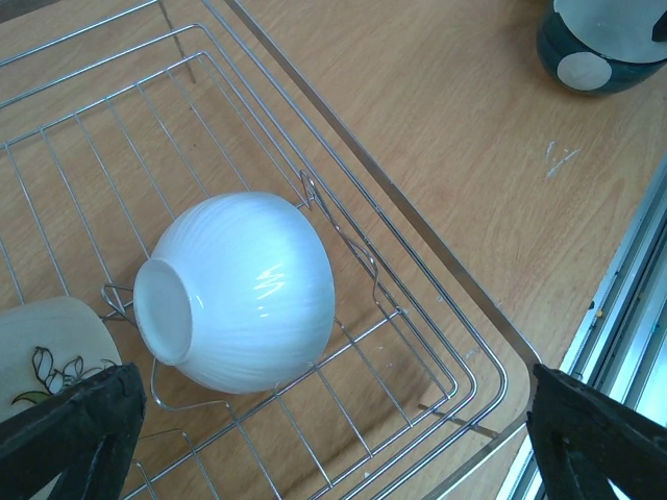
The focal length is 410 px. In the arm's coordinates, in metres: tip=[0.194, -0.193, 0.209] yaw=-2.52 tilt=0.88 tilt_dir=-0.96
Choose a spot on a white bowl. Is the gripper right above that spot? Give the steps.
White bowl: pixel (235, 299)
Where the gripper would land: (331, 418)
Offset right in the image ≈ -0.046 m
Offset up in the image ≈ 0.048 m
Image right, in the arm's axes = (cos(yaw), sin(yaw)) = (cos(-2.52), sin(-2.52)) = (-0.813, -0.582)
Image up, in the arm's axes = (-sin(yaw), cos(yaw)) = (0.582, -0.813)
Move = offset right × image right + offset up × image up = -0.046 × (-0.813, -0.582) + 0.048 × (0.582, -0.813) = (0.065, -0.012) m
New position = tip + move = (0.194, -0.193) + (0.065, -0.012) = (0.259, -0.205) m
Length of the move = √(0.065² + (-0.012)²) = 0.066 m
Lined up (within 0.02 m)? 0.066 ≥ 0.02, so no
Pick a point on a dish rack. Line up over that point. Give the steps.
Dish rack: pixel (195, 111)
Where the gripper would land: (331, 418)
Offset right in the image ≈ -0.131 m
Offset up in the image ≈ 0.264 m
Image right, in the arm's axes = (cos(yaw), sin(yaw)) = (cos(-2.52), sin(-2.52)) = (-0.813, -0.582)
Image up, in the arm's axes = (-sin(yaw), cos(yaw)) = (0.582, -0.813)
Move = offset right × image right + offset up × image up = -0.131 × (-0.813, -0.582) + 0.264 × (0.582, -0.813) = (0.260, -0.138) m
New position = tip + move = (0.194, -0.193) + (0.260, -0.138) = (0.454, -0.331) m
Length of the move = √(0.260² + (-0.138)²) = 0.294 m
Lined up before moving (within 0.02 m)? 0.294 ≥ 0.02, so no
